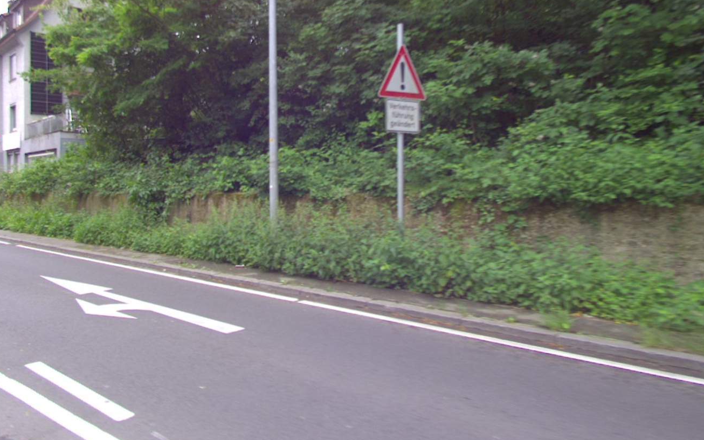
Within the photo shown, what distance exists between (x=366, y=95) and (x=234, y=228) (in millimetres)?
3741

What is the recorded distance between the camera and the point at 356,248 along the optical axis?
8083 millimetres

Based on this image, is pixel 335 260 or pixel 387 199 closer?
pixel 335 260

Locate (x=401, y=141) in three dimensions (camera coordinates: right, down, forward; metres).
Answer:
(0.89, -1.41, 10.09)

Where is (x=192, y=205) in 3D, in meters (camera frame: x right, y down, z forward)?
(-3.61, -0.30, 11.81)

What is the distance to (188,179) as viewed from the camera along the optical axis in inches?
483

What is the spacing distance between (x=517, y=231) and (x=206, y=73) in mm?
11383

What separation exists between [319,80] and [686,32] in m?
6.35

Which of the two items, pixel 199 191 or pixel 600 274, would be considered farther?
pixel 199 191

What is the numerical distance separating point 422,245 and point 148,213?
7.62 m

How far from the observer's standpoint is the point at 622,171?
6742 millimetres

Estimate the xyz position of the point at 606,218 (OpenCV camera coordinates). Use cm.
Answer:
(302, -4, 698)

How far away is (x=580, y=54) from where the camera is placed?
9.51m

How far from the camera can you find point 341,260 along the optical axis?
775 centimetres

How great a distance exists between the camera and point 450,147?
9.25 m

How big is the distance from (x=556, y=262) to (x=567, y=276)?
0.19 metres

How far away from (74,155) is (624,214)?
18908 millimetres

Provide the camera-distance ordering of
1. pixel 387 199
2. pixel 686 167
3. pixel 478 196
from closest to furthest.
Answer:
pixel 686 167 → pixel 478 196 → pixel 387 199

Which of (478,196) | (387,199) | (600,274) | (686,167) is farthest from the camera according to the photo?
(387,199)

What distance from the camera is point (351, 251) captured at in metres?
7.99

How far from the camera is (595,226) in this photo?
6.97 meters

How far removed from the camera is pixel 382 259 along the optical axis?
25.0 ft

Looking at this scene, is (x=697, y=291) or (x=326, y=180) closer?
(x=697, y=291)
